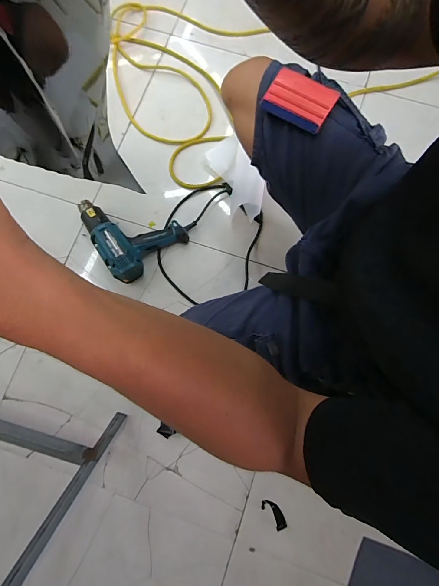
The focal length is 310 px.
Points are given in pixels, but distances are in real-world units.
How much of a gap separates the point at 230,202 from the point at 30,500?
0.795m

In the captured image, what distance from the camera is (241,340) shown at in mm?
488

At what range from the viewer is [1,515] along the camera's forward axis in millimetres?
621

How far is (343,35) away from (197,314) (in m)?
0.485

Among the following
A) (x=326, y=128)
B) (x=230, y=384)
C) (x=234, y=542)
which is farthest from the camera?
(x=234, y=542)

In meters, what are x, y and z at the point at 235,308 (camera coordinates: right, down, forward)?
(0.030, 0.028, 0.558)

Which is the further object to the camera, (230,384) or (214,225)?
(214,225)

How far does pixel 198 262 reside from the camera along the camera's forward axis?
77.9 cm

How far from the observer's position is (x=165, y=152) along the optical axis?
834mm

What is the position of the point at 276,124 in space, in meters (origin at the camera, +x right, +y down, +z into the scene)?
(0.091, -0.266, 0.485)

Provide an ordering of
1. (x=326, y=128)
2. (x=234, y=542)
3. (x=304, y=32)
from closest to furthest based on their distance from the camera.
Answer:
(x=304, y=32), (x=326, y=128), (x=234, y=542)

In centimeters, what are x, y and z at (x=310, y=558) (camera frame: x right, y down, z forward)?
(18.3, 53.0, 61.4)

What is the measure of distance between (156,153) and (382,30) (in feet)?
2.275

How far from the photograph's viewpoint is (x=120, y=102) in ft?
2.727

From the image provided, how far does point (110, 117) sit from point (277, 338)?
0.758 meters

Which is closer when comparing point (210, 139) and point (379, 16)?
point (379, 16)

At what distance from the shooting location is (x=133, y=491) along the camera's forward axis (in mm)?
665

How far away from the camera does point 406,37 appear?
249 millimetres

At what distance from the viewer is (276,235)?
0.781m

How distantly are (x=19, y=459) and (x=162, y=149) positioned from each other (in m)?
0.821

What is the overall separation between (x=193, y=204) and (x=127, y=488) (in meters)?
0.687

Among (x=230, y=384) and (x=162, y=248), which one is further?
(x=162, y=248)

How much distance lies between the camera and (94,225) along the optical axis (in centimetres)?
73.7
